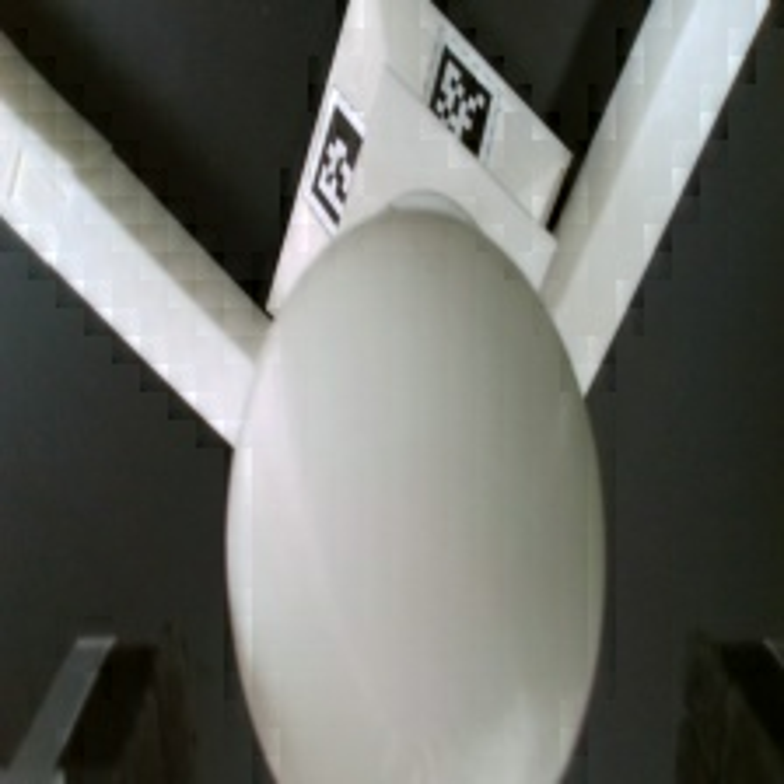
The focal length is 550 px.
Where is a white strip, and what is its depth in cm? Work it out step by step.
Position in the image: (687, 54)
Opposite edges: (588, 154), (677, 195)
Span in pixels = √((677 − 588)² + (195 − 154)²) = 98 px
Real span ≈ 3.2 cm
Distance from the camera = focal length × real span ÷ span in pixels = 550 × 3.2 ÷ 98 = 18.0 cm
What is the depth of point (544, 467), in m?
0.084
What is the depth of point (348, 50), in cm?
19.2
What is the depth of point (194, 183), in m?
0.210
